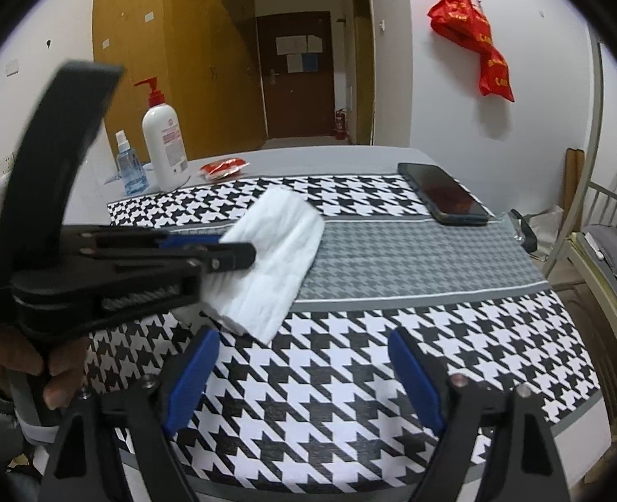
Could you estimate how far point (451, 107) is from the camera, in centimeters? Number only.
98.0

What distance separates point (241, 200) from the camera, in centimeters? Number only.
30.9

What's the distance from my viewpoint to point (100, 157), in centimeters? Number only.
112.9

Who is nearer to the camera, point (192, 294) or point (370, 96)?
point (192, 294)

